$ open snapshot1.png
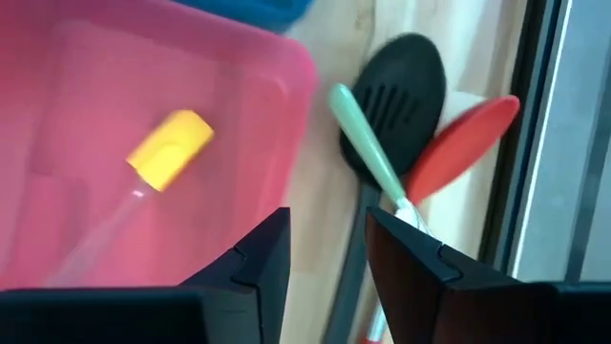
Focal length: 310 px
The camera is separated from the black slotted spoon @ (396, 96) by 223mm.
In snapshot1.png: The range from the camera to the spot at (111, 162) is 223mm.
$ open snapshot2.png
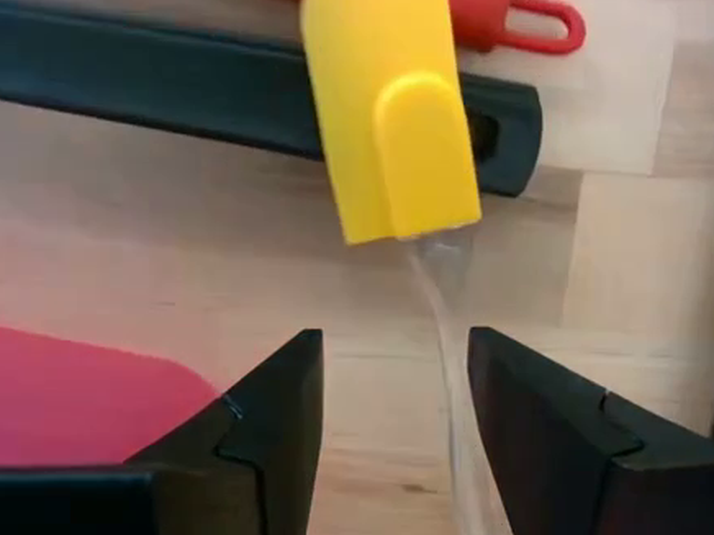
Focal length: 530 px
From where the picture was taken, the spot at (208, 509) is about 42mm away.
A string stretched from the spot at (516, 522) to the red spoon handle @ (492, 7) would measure 109mm.
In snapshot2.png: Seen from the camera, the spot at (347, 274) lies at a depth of 149mm.
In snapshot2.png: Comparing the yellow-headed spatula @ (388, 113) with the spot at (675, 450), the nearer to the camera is the spot at (675, 450).
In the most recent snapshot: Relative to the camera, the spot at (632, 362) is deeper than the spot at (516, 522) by 62mm.
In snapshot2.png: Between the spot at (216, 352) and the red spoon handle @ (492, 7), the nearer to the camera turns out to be the red spoon handle @ (492, 7).
